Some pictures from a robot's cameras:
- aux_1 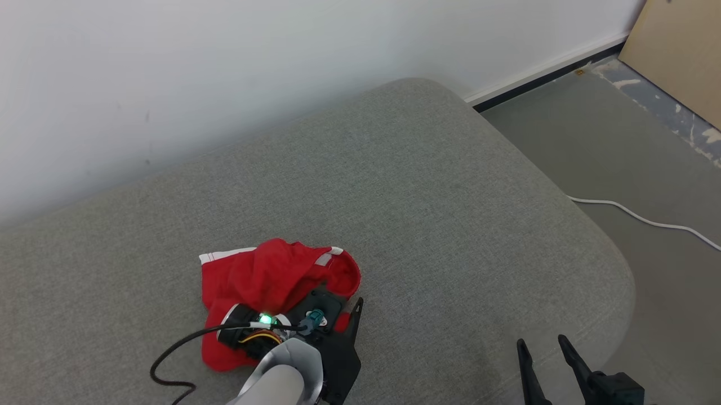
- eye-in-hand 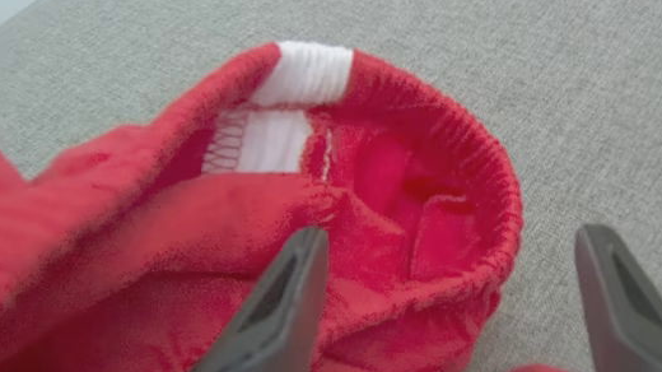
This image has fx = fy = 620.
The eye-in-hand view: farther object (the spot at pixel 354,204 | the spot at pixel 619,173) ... spot at pixel 619,173
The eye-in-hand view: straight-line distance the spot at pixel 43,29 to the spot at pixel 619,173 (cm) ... 27.4
